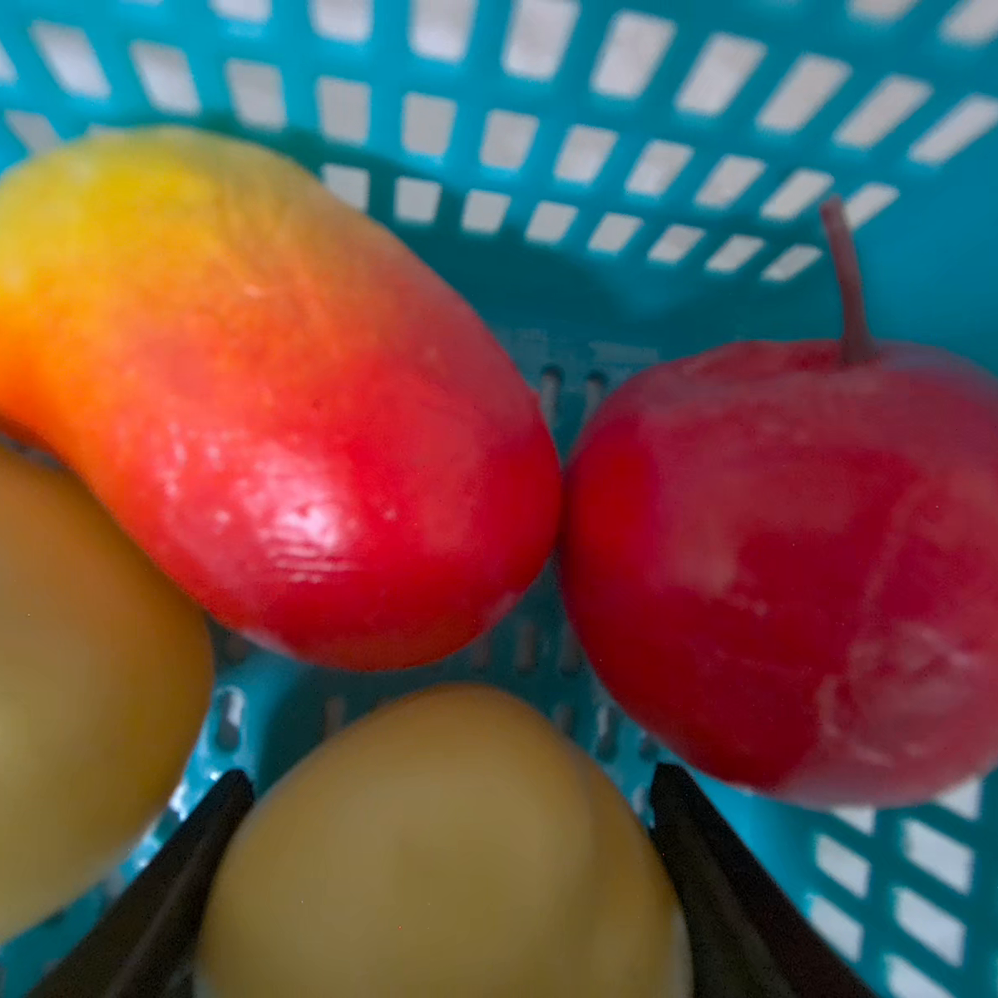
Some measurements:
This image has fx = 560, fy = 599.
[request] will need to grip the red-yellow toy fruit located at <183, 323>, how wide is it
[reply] The real-world width of the red-yellow toy fruit located at <183, 323> is close to 4.4 cm.
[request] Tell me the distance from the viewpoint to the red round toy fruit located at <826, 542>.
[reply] The camera is separated from the red round toy fruit located at <826, 542> by 6.0 cm.
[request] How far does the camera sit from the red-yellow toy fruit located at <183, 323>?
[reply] From where the picture was taken, the red-yellow toy fruit located at <183, 323> is about 5.6 cm away.
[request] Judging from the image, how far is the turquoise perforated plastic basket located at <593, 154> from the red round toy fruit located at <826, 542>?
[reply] distance from the turquoise perforated plastic basket located at <593, 154> to the red round toy fruit located at <826, 542> is roughly 5.4 cm
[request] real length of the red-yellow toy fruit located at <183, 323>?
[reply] At full length, the red-yellow toy fruit located at <183, 323> measures close to 7.4 cm.
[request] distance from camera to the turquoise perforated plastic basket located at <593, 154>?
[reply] The depth of the turquoise perforated plastic basket located at <593, 154> is 7.5 cm.
